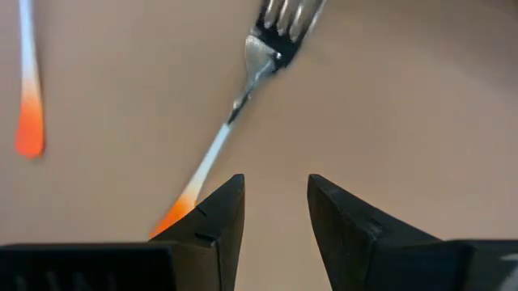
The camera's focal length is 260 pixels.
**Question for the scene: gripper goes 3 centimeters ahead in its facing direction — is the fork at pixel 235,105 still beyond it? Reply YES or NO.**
YES.

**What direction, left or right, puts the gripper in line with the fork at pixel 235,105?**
Left.

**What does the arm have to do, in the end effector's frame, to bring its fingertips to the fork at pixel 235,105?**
2.3 centimeters to the left, then 2.5 centimeters up, then 5.3 centimeters forward.

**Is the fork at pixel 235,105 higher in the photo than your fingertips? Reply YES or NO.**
YES.

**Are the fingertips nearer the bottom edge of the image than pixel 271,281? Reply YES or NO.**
NO.

